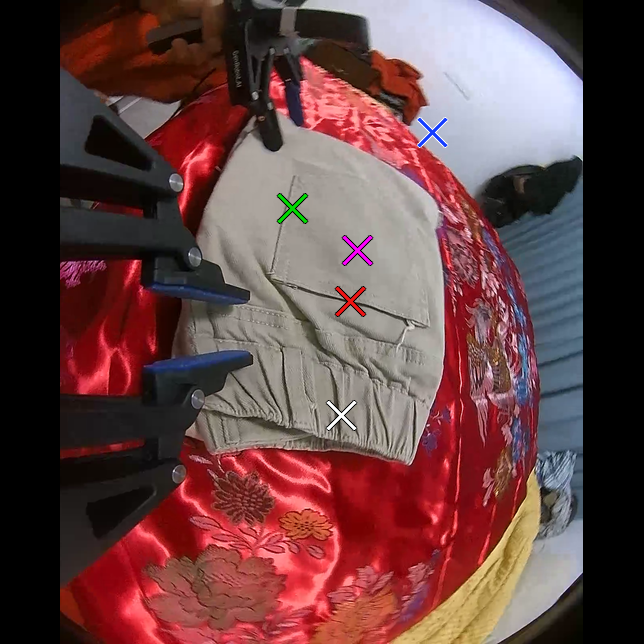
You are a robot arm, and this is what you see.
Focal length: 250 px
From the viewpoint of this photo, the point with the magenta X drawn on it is 6.5 in away.
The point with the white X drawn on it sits 4.9 in from the camera.
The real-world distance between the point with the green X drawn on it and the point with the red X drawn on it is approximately 3.0 in.
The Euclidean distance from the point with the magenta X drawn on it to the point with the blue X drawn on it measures 87.9 in.
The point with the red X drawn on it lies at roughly 5.9 in from the camera.
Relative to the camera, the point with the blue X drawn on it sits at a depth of 54.1 in.
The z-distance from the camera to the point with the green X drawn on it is 6.2 in.
